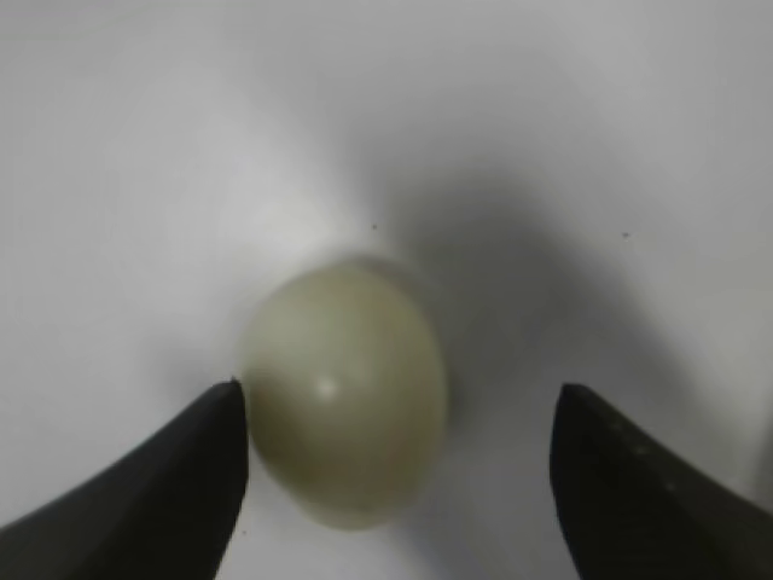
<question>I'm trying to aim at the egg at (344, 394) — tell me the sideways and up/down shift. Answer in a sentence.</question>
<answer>The planar move that aligns the end effector with the egg at (344, 394) is 0.4 inches to the left and 0.1 inches up.</answer>
